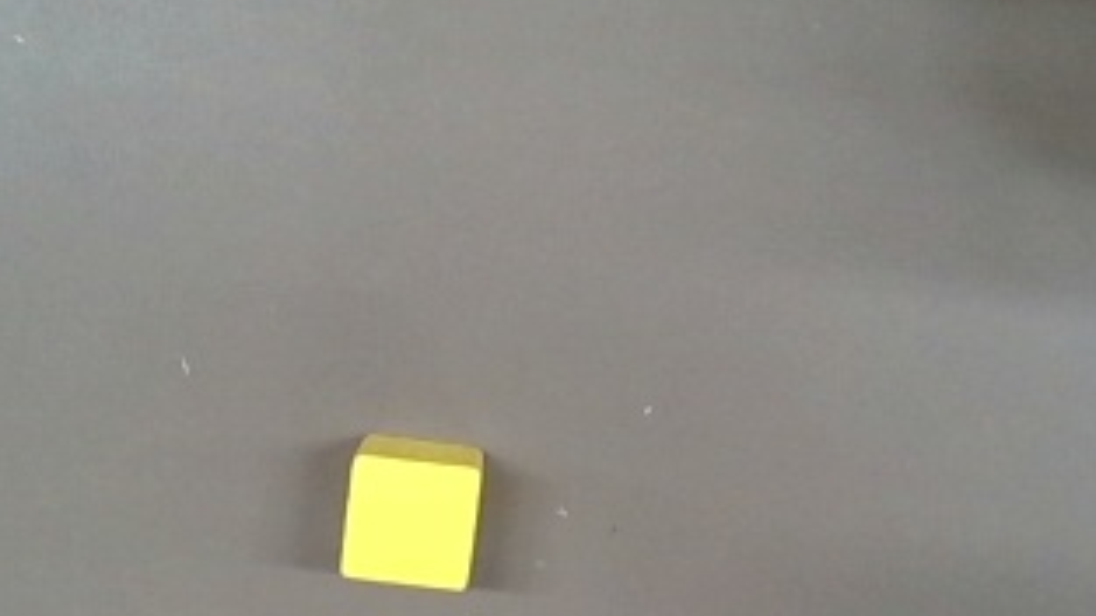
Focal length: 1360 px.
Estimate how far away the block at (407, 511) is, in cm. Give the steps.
Physical size ≈ 5.2 cm
Edge pixels: (346, 505), (482, 520)
Size in the image = sqrt((482 - 346)^2 + (520 - 505)^2) = 137 px
Distance = focal length * physical size / size in the image = 1360 * 5.2 / 137 = 51.6 cm
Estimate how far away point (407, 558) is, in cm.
51.6
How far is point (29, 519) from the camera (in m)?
0.569
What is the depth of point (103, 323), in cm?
55.4
